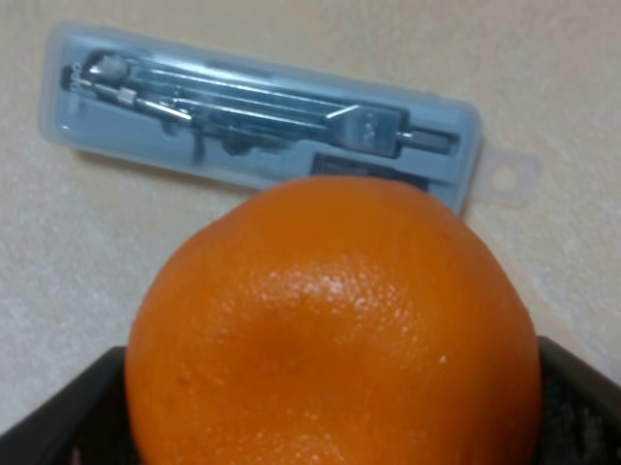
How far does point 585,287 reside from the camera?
181 millimetres

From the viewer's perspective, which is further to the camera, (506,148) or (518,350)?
(506,148)

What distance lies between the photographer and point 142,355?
3.42 inches

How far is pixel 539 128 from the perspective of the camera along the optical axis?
17.3 cm

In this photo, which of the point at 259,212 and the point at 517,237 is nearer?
the point at 259,212

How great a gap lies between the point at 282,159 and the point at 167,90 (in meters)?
0.038

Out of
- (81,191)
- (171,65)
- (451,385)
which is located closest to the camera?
(451,385)

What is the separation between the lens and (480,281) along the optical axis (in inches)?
3.30

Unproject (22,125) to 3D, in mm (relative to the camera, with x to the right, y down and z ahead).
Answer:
(-91, -34, 188)

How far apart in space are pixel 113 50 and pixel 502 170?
0.118m

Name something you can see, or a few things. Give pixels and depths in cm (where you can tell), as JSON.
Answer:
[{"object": "clear plastic compass case", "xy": [262, 115]}, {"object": "orange", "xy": [334, 329], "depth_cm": 7.9}]

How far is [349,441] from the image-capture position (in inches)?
3.01

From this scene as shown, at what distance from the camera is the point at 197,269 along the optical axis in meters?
0.085

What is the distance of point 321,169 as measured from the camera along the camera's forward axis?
168 millimetres

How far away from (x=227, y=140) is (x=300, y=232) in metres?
0.094

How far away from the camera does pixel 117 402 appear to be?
8.7 centimetres

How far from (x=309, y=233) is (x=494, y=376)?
3.1 cm

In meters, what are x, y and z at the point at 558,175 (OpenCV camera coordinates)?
(0.072, -0.017, 0.176)
